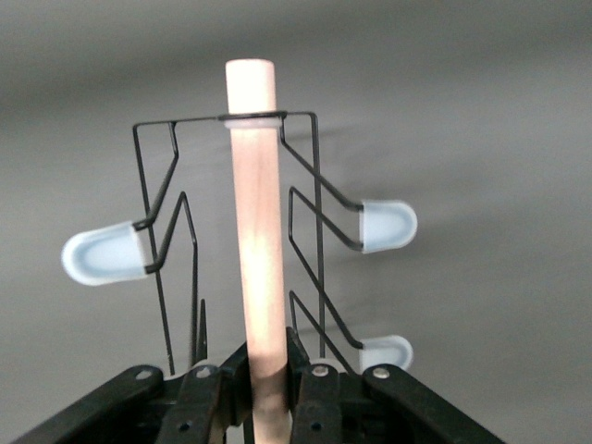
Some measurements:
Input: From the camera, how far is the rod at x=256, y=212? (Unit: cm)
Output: 11.8 centimeters.
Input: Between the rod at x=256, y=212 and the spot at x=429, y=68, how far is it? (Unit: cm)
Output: 34.9 centimeters.
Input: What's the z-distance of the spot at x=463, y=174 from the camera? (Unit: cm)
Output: 40.5 centimeters.
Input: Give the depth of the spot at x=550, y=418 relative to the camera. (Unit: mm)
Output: 465 millimeters.
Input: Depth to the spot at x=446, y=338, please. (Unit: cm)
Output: 44.7 centimeters.
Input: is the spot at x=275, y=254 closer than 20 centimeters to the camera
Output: Yes.
